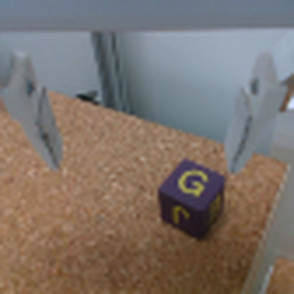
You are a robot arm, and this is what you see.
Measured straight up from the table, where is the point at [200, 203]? 3.6cm
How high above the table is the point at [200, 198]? 3.6cm
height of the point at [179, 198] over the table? 3.6cm
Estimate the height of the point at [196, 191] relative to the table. 3.6cm
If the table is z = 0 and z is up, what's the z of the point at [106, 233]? 0.0cm
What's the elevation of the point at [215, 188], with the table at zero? 3.5cm
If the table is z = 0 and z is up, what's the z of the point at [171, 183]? 3.6cm
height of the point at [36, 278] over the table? 0.0cm
